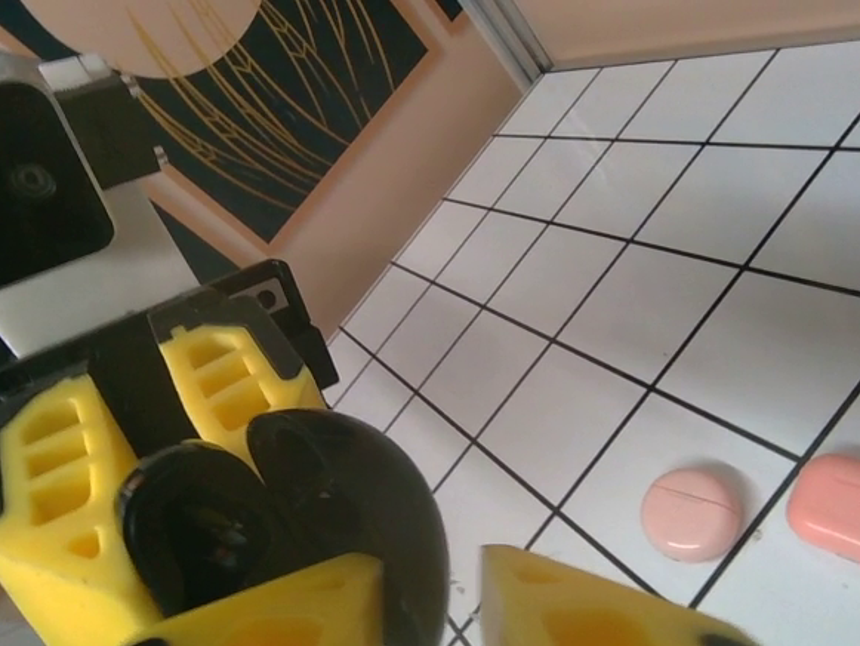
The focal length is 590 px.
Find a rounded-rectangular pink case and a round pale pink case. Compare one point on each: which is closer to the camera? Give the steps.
Rounded-rectangular pink case: pixel (850, 511), depth ≈ 25.4 cm
Round pale pink case: pixel (694, 511), depth ≈ 29.9 cm
Compare the depths: 25.4 < 29.9
Closer: rounded-rectangular pink case
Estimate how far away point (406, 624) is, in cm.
8.7
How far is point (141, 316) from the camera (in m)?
0.155
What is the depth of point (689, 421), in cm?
34.7
